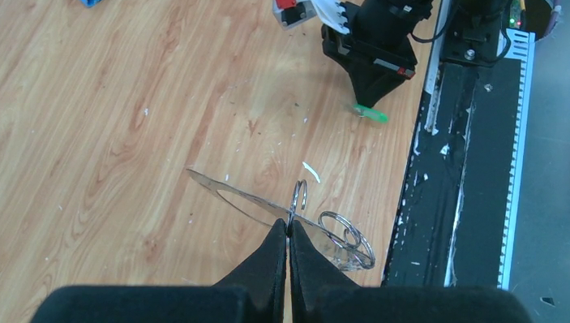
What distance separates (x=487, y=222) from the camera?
0.40 meters

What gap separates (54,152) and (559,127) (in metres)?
0.66

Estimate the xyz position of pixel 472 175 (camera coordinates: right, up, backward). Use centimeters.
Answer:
(22.6, -1.7, -41.7)

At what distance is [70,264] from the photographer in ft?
1.38

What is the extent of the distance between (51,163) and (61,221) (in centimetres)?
8.5

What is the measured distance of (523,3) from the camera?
49.6 centimetres

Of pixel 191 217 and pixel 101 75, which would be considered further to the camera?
pixel 101 75

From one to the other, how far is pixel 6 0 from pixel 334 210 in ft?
2.04

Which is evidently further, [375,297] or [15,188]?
[15,188]

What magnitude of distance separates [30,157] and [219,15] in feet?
1.09

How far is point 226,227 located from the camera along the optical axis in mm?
422

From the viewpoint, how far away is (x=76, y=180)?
459mm

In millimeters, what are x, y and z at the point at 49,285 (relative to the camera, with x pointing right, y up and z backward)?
(-284, -149, -414)

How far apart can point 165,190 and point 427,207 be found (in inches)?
12.72

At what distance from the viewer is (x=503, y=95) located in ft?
1.48

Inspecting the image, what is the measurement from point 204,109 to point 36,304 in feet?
1.03

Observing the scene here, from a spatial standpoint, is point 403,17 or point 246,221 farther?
point 246,221

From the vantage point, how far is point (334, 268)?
0.295 feet

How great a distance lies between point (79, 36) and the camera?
54.1cm

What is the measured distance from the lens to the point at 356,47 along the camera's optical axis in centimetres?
34.7

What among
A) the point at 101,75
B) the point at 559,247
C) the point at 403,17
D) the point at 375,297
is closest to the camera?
the point at 375,297

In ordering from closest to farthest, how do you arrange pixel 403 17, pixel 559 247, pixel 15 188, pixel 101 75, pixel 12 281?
pixel 403 17 → pixel 559 247 → pixel 12 281 → pixel 15 188 → pixel 101 75

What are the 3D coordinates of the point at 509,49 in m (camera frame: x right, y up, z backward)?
(0.303, 0.151, -0.472)
